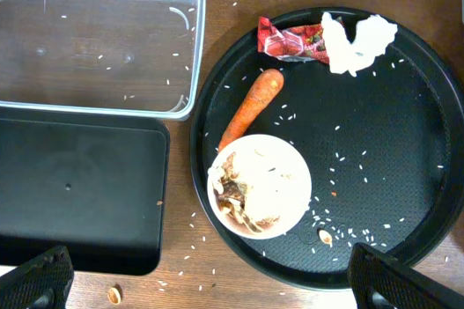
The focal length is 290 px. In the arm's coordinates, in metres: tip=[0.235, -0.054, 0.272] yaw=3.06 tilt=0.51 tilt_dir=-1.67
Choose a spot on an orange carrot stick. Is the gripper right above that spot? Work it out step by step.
Orange carrot stick: pixel (249, 108)
Spot straight below the gripper: (208, 200)
Gap right in the image ~ 0.048 m
Gap up in the image ~ 0.110 m
Image right, in the arm's axes = (cos(yaw), sin(yaw)) = (cos(3.06), sin(3.06)) = (-0.997, 0.082)
Image up, in the arm's axes = (-sin(yaw), cos(yaw)) = (-0.082, -0.997)
Move = gap right * image right + gap up * image up = 0.048 * (-0.997, 0.082) + 0.110 * (-0.082, -0.997) = (-0.057, -0.106) m
Goal = tip + move = (0.235, -0.054) + (-0.057, -0.106) = (0.178, -0.160) m
Distance to move = sqrt((-0.057)**2 + (-0.106)**2) = 0.120 m
Lined up (within 0.02 m)? 0.120 >= 0.02, so no
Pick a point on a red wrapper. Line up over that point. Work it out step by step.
Red wrapper: pixel (290, 40)
Spot straight below the gripper: (208, 200)
Gap right in the image ~ 0.100 m
Gap up in the image ~ 0.200 m
Image right, in the arm's axes = (cos(yaw), sin(yaw)) = (cos(3.06), sin(3.06)) = (-0.997, 0.082)
Image up, in the arm's axes = (-sin(yaw), cos(yaw)) = (-0.082, -0.997)
Move = gap right * image right + gap up * image up = 0.100 * (-0.997, 0.082) + 0.200 * (-0.082, -0.997) = (-0.116, -0.191) m
Goal = tip + move = (0.235, -0.054) + (-0.116, -0.191) = (0.119, -0.245) m
Distance to move = sqrt((-0.116)**2 + (-0.191)**2) = 0.223 m
Lined up before the move (within 0.02 m)? 0.223 >= 0.02, so no
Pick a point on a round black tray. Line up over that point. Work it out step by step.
Round black tray: pixel (406, 132)
Spot straight below the gripper: (208, 200)
Gap right in the image ~ 0.262 m
Gap up in the image ~ 0.088 m
Image right, in the arm's axes = (cos(yaw), sin(yaw)) = (cos(3.06), sin(3.06)) = (-0.997, 0.082)
Image up, in the arm's axes = (-sin(yaw), cos(yaw)) = (-0.082, -0.997)
Move = gap right * image right + gap up * image up = 0.262 * (-0.997, 0.082) + 0.088 * (-0.082, -0.997) = (-0.268, -0.066) m
Goal = tip + move = (0.235, -0.054) + (-0.268, -0.066) = (-0.033, -0.120) m
Distance to move = sqrt((-0.268)**2 + (-0.066)**2) = 0.276 m
Lined up before the move (within 0.02 m)? 0.276 >= 0.02, so no
